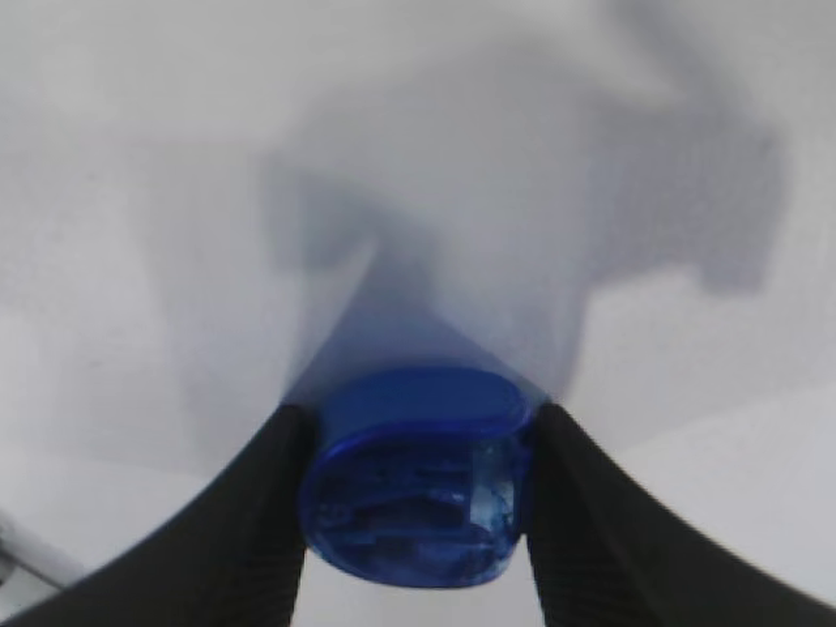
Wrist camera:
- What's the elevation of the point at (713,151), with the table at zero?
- 0.0 in
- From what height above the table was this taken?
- 3.6 in
